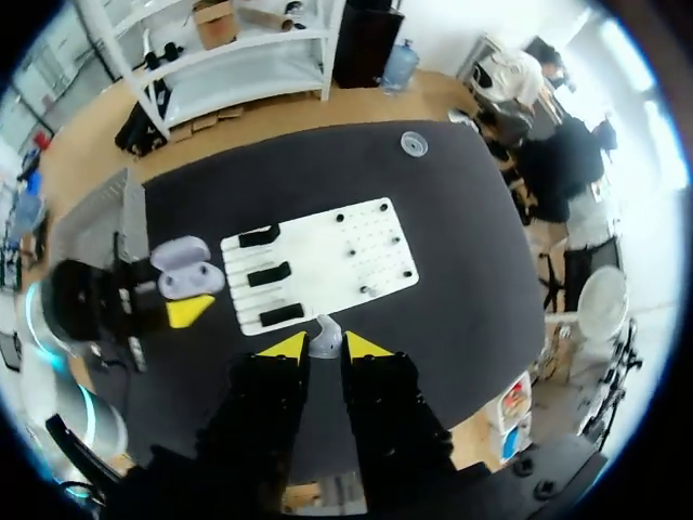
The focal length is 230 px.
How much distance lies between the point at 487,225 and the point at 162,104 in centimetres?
190.5

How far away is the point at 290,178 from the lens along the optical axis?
0.386m

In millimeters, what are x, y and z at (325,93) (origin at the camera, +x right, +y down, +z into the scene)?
(-52, -1070, 1273)

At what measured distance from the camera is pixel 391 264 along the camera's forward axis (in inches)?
14.51

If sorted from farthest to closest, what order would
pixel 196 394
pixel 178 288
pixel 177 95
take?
pixel 177 95
pixel 196 394
pixel 178 288

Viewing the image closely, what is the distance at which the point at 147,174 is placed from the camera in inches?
42.66

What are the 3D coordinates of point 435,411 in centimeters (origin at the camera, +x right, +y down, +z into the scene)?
(19.7, 30.4, 32.9)

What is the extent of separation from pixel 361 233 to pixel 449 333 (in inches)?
9.67

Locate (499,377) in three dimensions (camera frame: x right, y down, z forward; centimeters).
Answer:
(37.4, 28.1, 35.5)

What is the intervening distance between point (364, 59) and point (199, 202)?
1503 mm

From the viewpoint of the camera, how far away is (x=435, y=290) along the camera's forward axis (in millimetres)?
375

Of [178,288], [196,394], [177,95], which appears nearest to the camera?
[178,288]

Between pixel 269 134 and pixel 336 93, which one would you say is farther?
pixel 336 93

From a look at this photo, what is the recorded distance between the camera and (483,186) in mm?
443

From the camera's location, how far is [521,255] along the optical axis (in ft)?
1.384

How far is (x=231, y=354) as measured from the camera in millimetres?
316

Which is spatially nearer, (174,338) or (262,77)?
(174,338)

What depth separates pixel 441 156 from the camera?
0.442 m

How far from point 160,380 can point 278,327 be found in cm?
26.9

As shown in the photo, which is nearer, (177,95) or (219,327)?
(219,327)

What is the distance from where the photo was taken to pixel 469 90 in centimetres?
163.1

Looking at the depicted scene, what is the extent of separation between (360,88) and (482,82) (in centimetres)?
91.2

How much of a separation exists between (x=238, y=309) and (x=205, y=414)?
0.722ft
